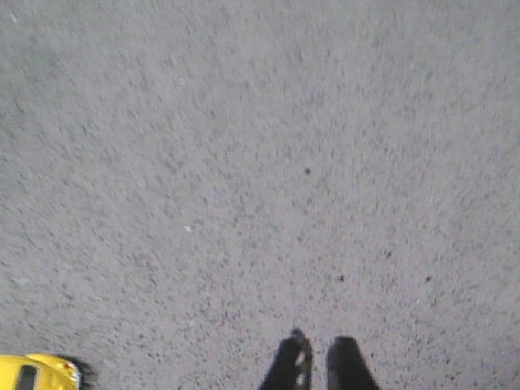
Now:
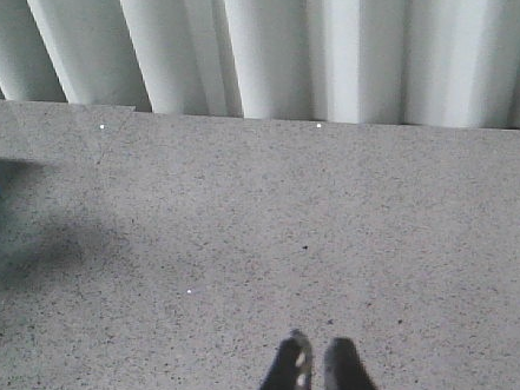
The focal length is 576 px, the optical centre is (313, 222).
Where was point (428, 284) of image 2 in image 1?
[464, 225]
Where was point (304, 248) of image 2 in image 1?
[306, 171]
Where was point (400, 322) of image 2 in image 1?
[428, 279]
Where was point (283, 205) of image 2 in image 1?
[277, 107]
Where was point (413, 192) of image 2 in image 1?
[446, 88]
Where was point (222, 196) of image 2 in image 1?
[197, 92]
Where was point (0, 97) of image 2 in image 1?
out of view
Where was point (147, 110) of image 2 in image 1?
out of view
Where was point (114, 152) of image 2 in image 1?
[52, 23]
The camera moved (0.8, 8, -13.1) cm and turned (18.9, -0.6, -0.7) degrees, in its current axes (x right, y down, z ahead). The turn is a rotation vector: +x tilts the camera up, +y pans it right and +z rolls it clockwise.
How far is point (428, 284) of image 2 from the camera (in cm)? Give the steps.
In image 1: (464, 225)
Lens distortion: small
Corrected for the turn = (464, 225) rotated by (-18.9, 0.6, 0.7) degrees = (478, 425)
Shift in y = 425 - 284 = 141 px
Pixels from centre = 425 - 222 = 203 px
Depth = (focal length * move down - pixels from centre * move ahead) / shift = (576 * 8 - 203 * (-13.1)) / 141 = (4608 - (-2659.3)) / 141 = 7267.3 / 141 = 51.5 cm
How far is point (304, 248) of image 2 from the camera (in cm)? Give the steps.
In image 1: (306, 171)
Lens distortion: small
Corrected for the turn = (306, 171) rotated by (-18.9, 0.6, 0.7) degrees = (311, 364)
Shift in y = 364 - 248 = 116 px
Pixels from centre = 364 - 222 = 142 px
Depth = (focal length * move down - pixels from centre * move ahead) / shift = (576 * 8 - 142 * (-13.1)) / 116 = (4608 - (-1860.2)) / 116 = 6468.2 / 116 = 55.8 cm
